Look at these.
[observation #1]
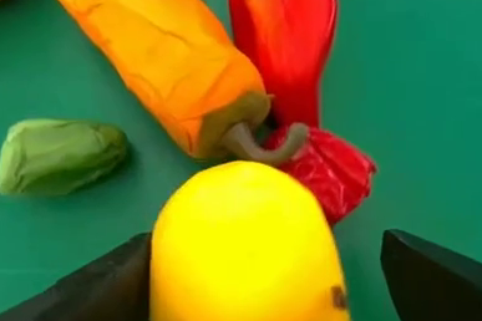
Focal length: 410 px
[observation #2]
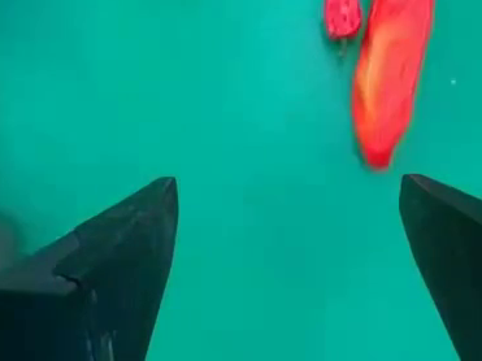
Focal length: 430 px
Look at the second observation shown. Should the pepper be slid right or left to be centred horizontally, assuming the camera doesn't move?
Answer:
Left
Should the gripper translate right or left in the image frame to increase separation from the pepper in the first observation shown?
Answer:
Right
